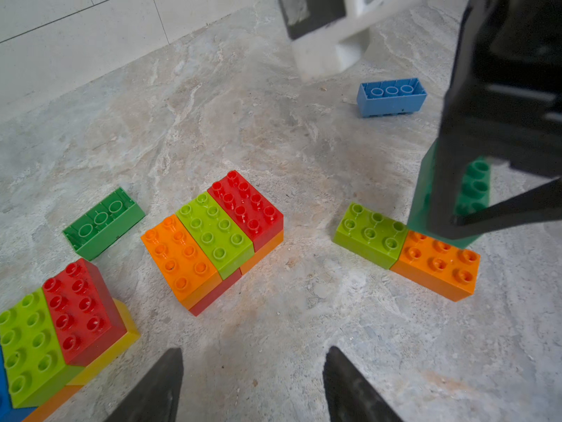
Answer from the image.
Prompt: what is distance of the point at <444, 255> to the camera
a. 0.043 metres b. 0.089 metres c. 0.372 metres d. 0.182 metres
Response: d

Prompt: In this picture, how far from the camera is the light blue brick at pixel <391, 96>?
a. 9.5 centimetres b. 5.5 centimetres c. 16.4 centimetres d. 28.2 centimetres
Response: d

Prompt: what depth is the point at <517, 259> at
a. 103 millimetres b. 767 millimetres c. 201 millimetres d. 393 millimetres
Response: c

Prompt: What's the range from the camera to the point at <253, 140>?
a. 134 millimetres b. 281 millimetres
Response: b

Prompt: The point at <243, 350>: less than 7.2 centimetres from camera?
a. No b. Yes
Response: a

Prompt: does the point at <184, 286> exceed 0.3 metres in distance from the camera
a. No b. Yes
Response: a

